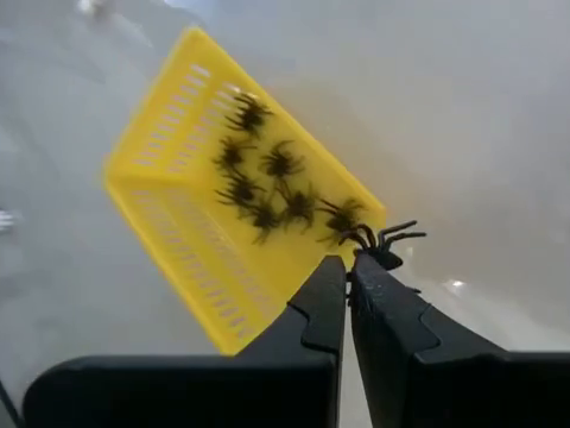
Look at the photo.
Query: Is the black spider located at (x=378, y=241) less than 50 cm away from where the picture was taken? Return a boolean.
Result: True
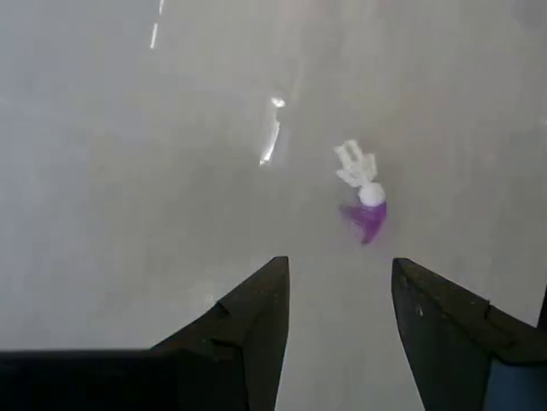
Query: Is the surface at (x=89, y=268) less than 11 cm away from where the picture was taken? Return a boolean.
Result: False
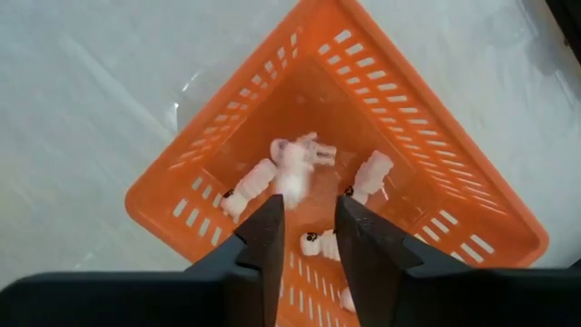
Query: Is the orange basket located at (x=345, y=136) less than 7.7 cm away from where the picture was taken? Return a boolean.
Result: False
